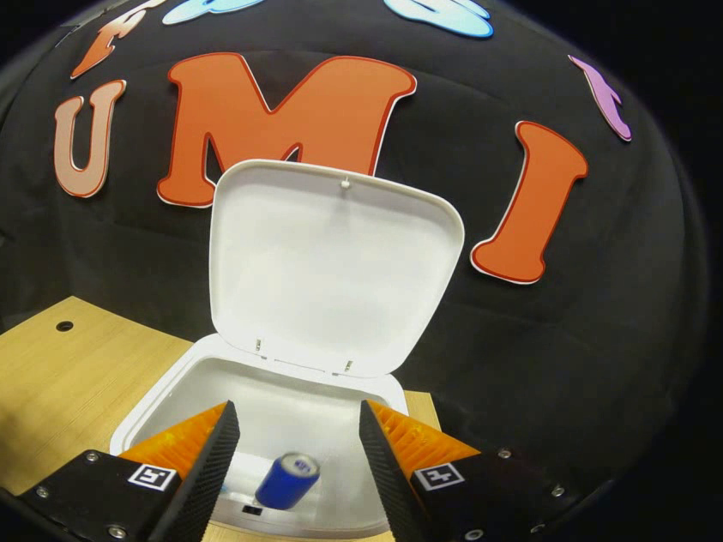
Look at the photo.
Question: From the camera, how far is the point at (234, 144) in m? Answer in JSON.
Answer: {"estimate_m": 0.309}

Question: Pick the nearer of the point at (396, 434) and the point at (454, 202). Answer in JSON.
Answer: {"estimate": "point at (396, 434)"}

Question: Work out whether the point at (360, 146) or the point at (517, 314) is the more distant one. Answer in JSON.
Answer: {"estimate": "point at (517, 314)"}

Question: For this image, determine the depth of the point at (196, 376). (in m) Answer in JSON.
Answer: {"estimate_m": 0.200}

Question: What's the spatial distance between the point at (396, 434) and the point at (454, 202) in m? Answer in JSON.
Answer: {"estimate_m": 0.340}

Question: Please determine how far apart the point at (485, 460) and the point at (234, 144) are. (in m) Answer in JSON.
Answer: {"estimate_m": 0.420}

